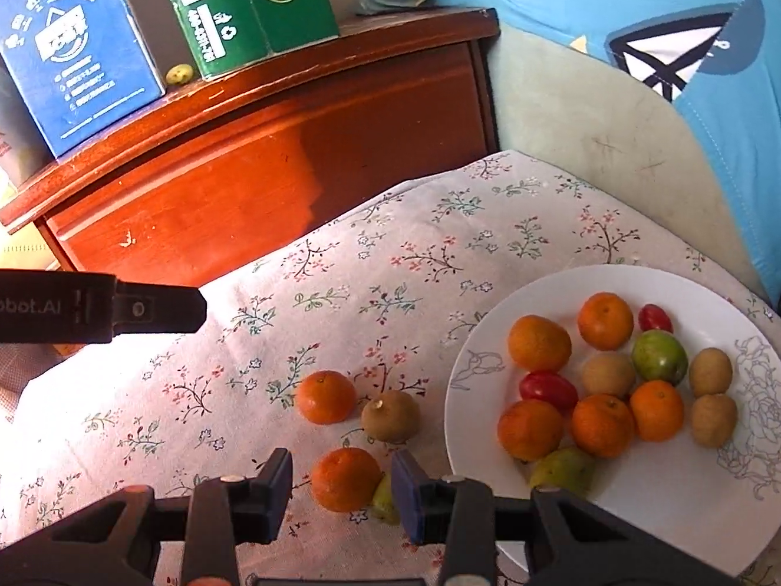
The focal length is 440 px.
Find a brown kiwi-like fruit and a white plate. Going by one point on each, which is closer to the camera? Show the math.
Brown kiwi-like fruit: pixel (389, 415), depth ≈ 21.8 cm
White plate: pixel (697, 508), depth ≈ 14.0 cm
Comparison: 14.0 < 21.8
Closer: white plate
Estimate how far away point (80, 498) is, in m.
0.26
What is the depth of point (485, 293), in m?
0.28
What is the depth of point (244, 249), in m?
0.40
